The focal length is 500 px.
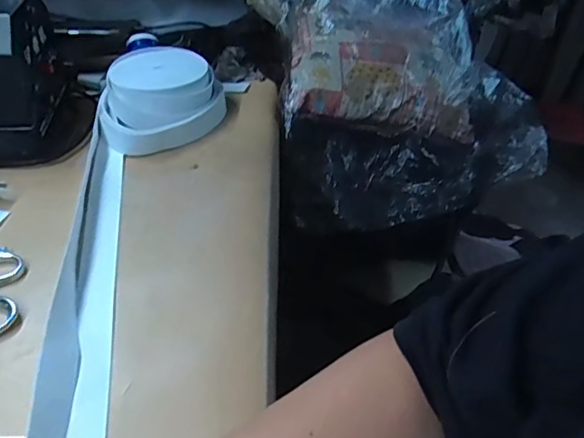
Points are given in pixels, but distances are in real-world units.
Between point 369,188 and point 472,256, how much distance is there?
49.2cm

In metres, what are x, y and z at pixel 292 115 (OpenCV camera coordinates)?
(0.002, -0.141, 0.669)

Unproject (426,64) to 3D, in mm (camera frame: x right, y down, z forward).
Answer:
(203, -232, 725)

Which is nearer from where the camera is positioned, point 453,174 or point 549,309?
point 549,309

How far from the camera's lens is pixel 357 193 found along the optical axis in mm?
753

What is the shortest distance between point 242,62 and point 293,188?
203 mm

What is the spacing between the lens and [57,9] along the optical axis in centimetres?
67.6

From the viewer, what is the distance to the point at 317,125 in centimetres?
69.9

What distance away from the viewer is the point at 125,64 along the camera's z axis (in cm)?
61.4

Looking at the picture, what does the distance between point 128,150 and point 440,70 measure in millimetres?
458

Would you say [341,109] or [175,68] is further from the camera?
[341,109]

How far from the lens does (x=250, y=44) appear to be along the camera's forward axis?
0.71 m

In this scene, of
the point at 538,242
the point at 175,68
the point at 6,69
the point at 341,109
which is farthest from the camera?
the point at 538,242

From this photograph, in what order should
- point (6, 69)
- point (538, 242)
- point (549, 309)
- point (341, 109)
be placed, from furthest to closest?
point (538, 242) → point (341, 109) → point (6, 69) → point (549, 309)

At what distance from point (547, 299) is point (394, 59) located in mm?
561

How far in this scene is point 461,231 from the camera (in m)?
1.21

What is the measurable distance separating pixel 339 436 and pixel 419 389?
49 millimetres

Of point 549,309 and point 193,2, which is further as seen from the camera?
point 193,2

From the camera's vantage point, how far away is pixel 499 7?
6.578 feet

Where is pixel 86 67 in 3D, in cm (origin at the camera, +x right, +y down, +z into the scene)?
(-27.3, -20.4, 67.0)

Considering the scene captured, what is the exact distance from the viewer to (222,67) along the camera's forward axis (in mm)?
708

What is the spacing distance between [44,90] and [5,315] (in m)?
0.26

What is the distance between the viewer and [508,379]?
22.1cm
